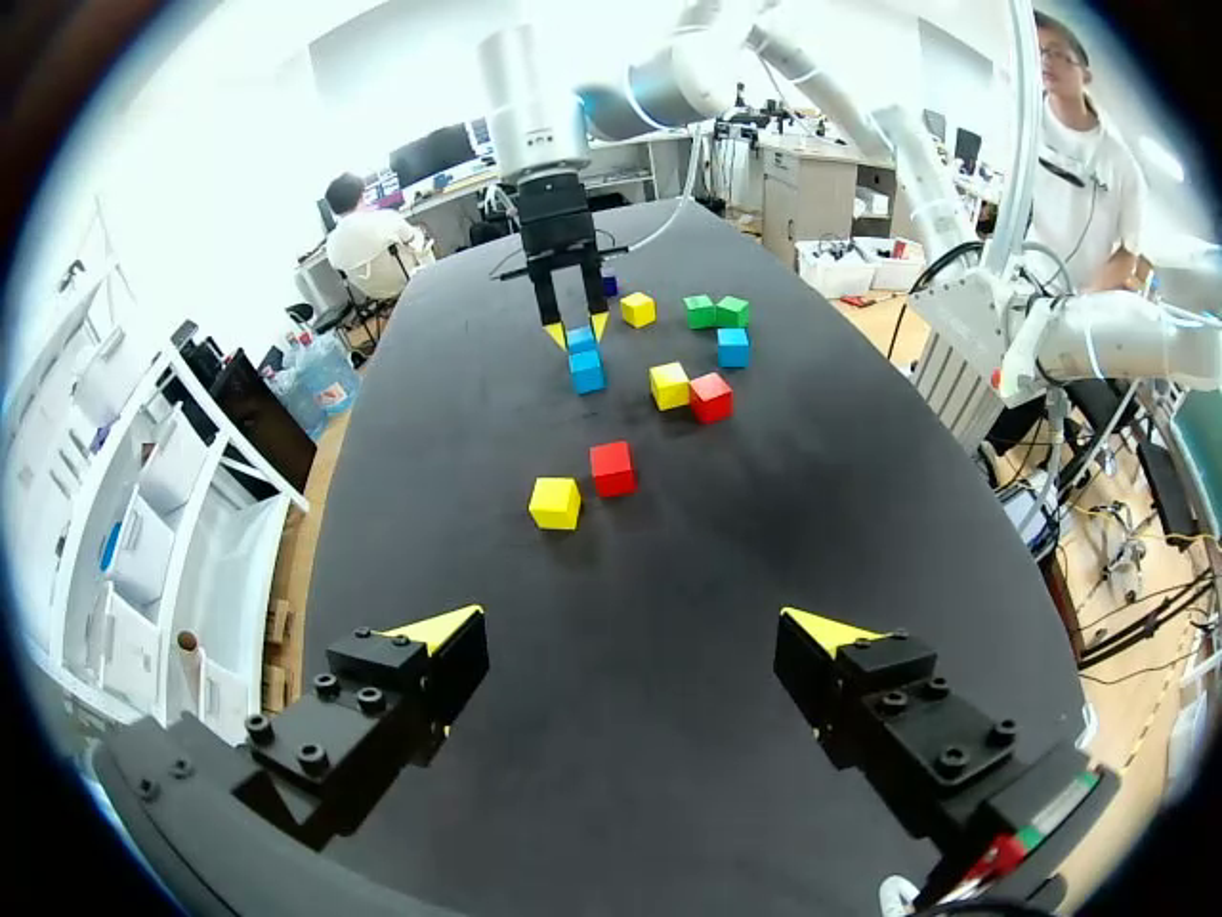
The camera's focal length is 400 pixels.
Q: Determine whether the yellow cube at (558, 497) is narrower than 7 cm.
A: Yes
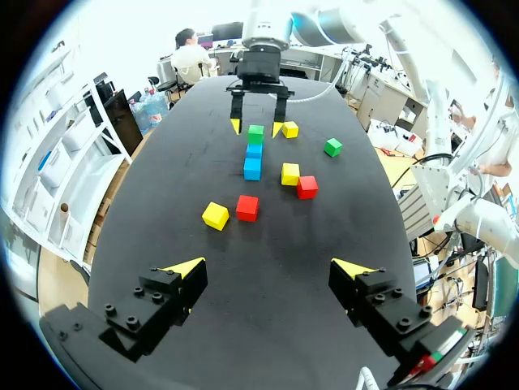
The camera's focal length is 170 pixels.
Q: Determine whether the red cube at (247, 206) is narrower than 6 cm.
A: Yes
